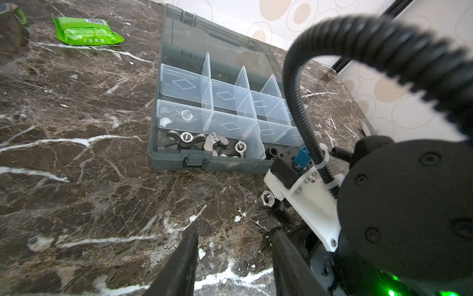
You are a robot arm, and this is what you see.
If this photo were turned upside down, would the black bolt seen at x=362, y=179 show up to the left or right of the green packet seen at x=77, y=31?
left
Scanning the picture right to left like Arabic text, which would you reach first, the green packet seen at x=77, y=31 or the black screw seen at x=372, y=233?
the black screw
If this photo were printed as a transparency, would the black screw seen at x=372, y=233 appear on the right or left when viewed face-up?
right
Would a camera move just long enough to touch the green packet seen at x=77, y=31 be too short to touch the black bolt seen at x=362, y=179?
no
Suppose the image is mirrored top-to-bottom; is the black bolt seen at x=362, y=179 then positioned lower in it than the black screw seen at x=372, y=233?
yes
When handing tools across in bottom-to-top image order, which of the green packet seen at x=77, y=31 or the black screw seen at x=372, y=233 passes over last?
the green packet
